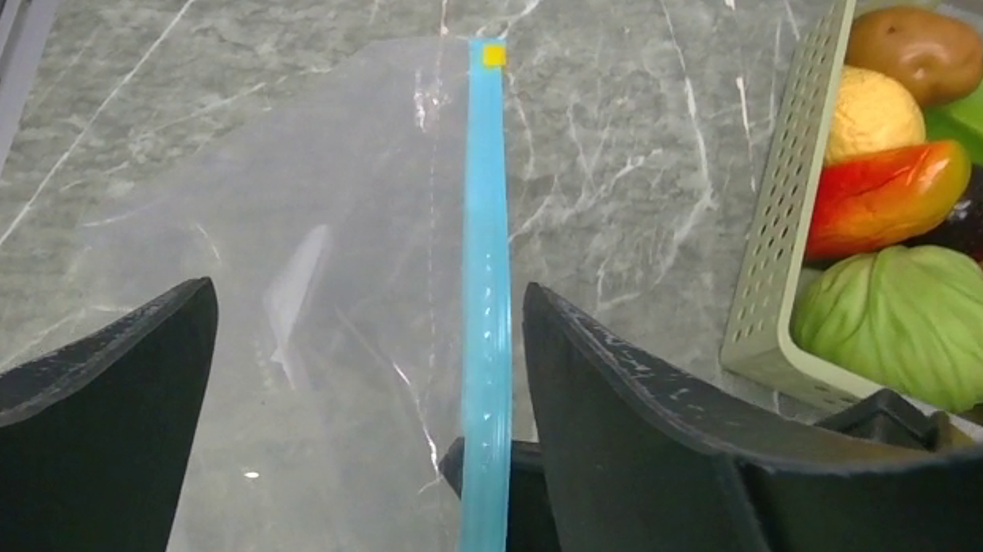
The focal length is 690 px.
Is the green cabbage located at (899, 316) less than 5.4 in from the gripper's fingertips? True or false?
False.

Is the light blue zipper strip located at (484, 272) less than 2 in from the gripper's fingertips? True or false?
False.

